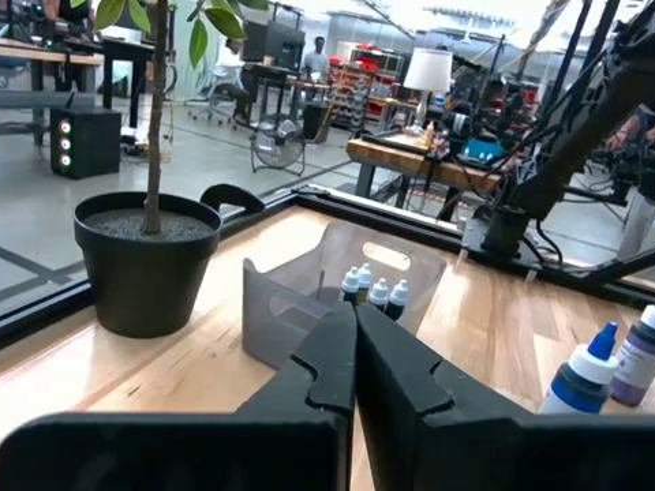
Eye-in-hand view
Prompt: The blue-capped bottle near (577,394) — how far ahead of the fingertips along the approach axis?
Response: About 15.7 cm.

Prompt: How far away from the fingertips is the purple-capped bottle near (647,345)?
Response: 42.6 cm.

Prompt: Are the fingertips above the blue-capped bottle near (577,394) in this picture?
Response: Yes.

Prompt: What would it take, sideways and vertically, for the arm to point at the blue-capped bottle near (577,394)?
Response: You'd go 17.0 cm right and 14.4 cm down.

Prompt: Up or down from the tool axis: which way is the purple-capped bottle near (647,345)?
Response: You'd move down.

